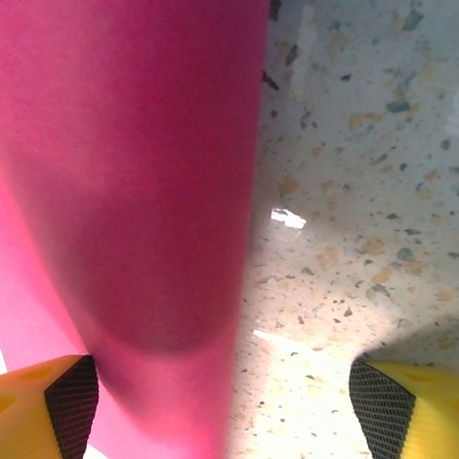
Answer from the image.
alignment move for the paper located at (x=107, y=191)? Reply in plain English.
Move the gripper 0.021m to the left and 0.051m up.
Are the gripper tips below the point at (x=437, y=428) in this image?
No.
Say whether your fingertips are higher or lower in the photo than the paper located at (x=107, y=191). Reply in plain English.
The fingertips are lower in the photo.
